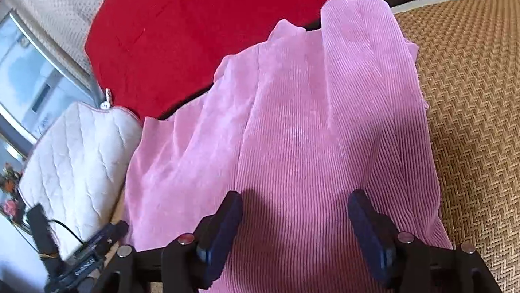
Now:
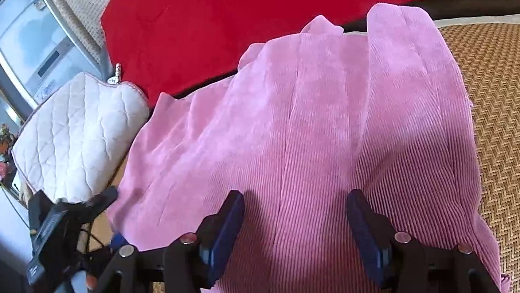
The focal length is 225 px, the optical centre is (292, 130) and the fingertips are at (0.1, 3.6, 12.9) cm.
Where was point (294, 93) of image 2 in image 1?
[255, 108]
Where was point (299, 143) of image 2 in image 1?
[256, 155]
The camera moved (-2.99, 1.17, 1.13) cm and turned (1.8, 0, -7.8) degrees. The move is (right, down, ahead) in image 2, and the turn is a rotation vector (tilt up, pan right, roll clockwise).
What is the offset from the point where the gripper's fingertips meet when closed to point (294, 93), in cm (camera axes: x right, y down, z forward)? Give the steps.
Same point in image 1: (255, 108)
Lens distortion: small
With the camera's turn undone = (255, 108) rotated by (-1.8, 0, 7.8) degrees = (258, 110)
Disparity in x = 258 - 294 = -36 px
Pixels from centre = 258 - 292 = -34 px
Depth = (focal length * move right - pixels from centre * move ahead) / disparity = (225 * (-2.99) - (-34) * 1.13) / (-36) = (-672.75 - (-38.42)) / (-36) = -634.33 / (-36) = 17.6 cm
Right of the camera = (x - centre x) * depth / focal length = (294 - 292) * 17.6 / 225 = 0.2 cm
Down from the camera = (y - centre y) * depth / focal length = (93 - 130) * 17.6 / 225 = -2.9 cm
Offset = (right, down, depth) - fingertips = (0.2, -2.9, 17.6) - (0.1, 3.6, 12.9) = (0.1, -6.5, 4.7) cm
If I closed now, would that point be between the fingertips? no
